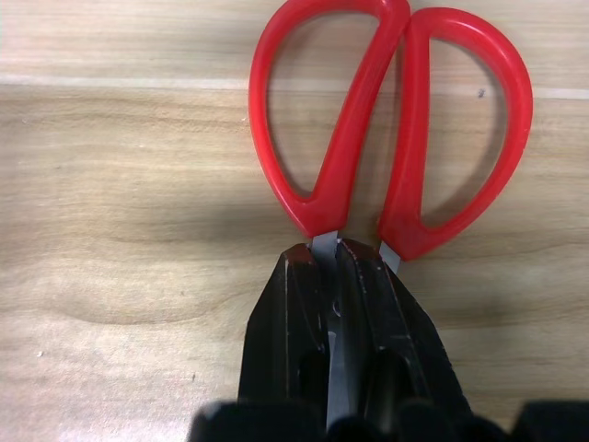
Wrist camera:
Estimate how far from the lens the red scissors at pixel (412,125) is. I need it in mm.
approx. 102 millimetres
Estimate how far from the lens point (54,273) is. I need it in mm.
approx. 104 millimetres
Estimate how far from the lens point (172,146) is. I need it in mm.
approx. 113 millimetres
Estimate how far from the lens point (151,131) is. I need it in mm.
approx. 113 millimetres
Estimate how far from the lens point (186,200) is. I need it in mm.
approx. 110 millimetres
